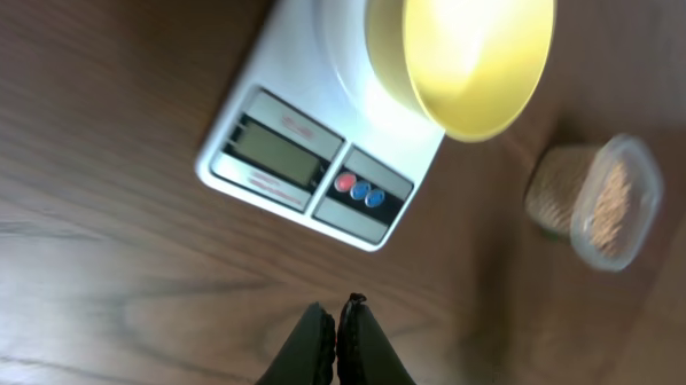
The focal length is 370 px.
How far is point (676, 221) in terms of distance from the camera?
2.401 ft

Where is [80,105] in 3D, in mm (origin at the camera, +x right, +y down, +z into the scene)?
(-125, -41, 176)

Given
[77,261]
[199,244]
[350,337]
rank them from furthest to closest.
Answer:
[199,244] → [77,261] → [350,337]

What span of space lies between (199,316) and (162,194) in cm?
8.4

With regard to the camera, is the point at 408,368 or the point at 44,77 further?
the point at 408,368

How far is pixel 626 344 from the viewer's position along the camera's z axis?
0.75 meters

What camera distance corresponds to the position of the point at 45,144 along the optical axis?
17.2cm

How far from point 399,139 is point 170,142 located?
0.15m

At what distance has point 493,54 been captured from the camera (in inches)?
9.69

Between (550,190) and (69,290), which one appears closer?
(69,290)

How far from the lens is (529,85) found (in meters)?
0.23

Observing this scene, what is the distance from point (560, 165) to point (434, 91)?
0.715 ft

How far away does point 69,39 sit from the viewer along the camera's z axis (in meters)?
0.17

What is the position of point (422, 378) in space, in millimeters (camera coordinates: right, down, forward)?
(83, 195, 386)

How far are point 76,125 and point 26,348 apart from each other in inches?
4.65

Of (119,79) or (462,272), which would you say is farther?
(462,272)

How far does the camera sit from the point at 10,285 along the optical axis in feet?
0.58

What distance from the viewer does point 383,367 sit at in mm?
63

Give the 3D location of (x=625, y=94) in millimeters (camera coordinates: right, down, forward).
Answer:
(368, -128, 483)

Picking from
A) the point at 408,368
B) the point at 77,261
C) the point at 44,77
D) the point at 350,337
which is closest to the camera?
the point at 350,337

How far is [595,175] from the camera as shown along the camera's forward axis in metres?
0.34

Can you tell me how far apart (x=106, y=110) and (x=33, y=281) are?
0.09 m

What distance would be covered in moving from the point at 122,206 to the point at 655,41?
64.6 centimetres
